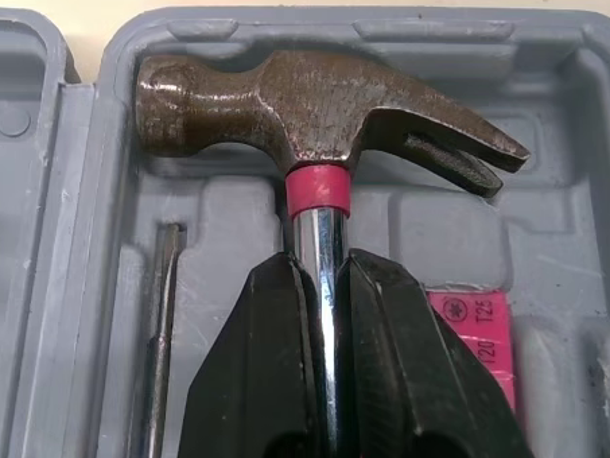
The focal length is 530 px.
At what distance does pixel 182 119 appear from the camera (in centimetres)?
10.1

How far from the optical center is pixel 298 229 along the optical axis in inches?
3.81

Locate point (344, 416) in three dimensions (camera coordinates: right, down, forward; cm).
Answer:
(0.6, 2.8, 8.0)

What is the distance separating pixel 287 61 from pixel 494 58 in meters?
0.05

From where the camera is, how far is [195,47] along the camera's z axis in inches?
4.55

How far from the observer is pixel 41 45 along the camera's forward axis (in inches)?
4.57

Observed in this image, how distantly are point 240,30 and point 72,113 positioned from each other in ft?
0.13

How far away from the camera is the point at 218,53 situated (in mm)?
116

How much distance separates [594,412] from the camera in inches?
3.96

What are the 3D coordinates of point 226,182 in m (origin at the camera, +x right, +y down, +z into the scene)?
(-0.016, -0.010, 0.110)

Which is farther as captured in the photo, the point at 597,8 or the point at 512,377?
the point at 597,8

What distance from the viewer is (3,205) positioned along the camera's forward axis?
0.11 meters

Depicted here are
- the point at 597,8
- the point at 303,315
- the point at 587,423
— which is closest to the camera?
the point at 303,315

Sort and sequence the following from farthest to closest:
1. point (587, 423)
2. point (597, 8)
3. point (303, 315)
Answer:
point (597, 8)
point (587, 423)
point (303, 315)

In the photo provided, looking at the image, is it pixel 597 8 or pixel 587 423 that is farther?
pixel 597 8

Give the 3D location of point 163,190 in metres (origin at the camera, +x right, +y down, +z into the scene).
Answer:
(-0.031, -0.008, 0.115)

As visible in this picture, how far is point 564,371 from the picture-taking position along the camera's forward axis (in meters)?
0.10

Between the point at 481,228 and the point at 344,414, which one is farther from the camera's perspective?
the point at 481,228

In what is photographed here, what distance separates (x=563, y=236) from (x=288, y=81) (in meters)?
0.07

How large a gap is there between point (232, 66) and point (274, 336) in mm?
70

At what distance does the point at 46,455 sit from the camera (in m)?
0.09

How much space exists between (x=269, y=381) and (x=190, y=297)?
4.2 centimetres
